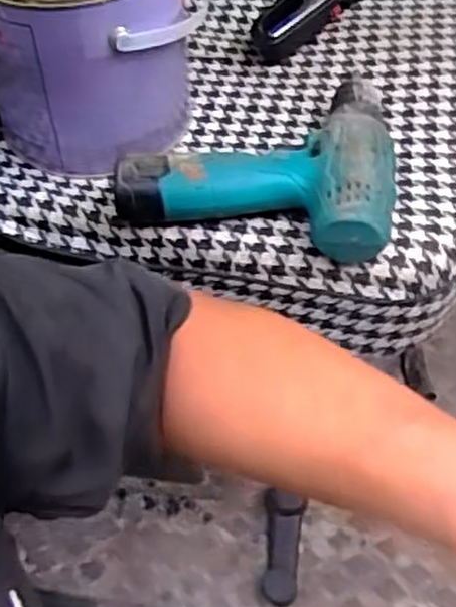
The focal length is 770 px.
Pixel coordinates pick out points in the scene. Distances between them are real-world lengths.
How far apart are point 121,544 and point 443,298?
396mm

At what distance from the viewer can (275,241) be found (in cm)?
53.1

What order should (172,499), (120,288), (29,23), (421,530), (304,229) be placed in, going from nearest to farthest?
(421,530) < (120,288) < (29,23) < (304,229) < (172,499)

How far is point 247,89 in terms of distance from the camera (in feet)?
2.138

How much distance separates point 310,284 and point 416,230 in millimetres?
84

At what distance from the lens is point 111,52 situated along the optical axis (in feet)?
1.650

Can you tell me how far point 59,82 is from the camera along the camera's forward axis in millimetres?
525

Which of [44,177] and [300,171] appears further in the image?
[44,177]

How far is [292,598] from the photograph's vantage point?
2.308ft

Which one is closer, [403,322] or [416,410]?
[416,410]

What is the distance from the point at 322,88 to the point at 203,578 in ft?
1.479

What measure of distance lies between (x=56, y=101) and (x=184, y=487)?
0.406 meters

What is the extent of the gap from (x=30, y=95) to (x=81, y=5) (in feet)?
0.323

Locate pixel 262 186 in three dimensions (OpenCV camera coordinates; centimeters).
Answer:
(2.3, -8.1, 52.1)

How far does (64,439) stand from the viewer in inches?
13.87

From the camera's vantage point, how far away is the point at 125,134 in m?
0.568

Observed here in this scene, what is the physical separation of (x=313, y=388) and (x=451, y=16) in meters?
0.445

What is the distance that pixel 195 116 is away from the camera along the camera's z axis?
0.638m

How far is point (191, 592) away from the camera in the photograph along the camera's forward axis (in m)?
0.724

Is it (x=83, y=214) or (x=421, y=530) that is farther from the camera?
(x=83, y=214)

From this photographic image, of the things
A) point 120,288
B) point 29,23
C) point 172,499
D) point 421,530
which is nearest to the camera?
point 421,530

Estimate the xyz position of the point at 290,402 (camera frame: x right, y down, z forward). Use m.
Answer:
(0.032, 0.049, 0.403)

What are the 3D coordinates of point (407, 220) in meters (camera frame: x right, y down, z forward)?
(0.126, -0.059, 0.538)
